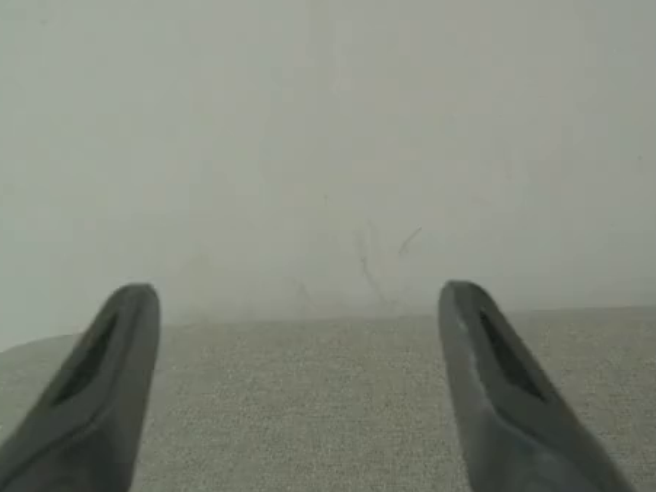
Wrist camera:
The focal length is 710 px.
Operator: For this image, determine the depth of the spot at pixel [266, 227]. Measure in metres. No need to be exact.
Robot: Depth: 0.59 m.
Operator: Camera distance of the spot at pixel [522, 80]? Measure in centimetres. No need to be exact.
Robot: I'd say 50 cm.
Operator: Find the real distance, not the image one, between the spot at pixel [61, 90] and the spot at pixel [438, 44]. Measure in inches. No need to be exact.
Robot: Best guess: 12 in.
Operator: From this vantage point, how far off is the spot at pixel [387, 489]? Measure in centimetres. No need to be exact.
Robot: Approximately 30 cm.
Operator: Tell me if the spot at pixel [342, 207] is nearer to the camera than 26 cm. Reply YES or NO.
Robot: NO
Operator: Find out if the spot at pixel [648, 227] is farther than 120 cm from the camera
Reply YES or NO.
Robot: NO
